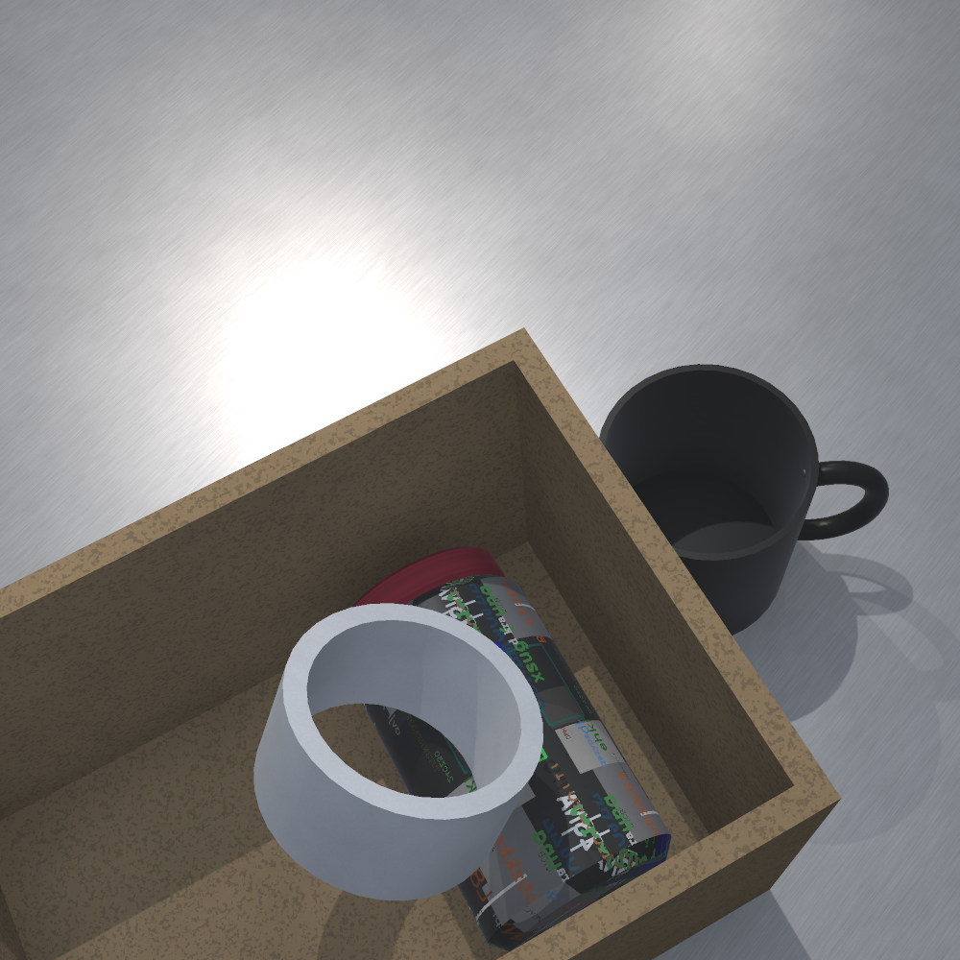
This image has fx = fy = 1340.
Q1. Find the depth of the mug at (731, 479).
A) 48.1 in
B) 25.4 in
A1. B

Q2. Please report the distance between the lens and the spot at pixel (690, 924).
A) 5.5 in
B) 39.0 in
C) 10.5 in
D) 20.2 in
A2. D

Q3. Tell me the distance from the viewpoint to the spot at pixel (358, 592).
A) 23.3 in
B) 50.1 in
C) 107.7 in
D) 231.6 in
A3. A

Q4. How far does the mug at (731, 479) sit from the spot at pixel (79, 316)?
A) 30.4 in
B) 14.0 in
C) 6.4 in
A4. B

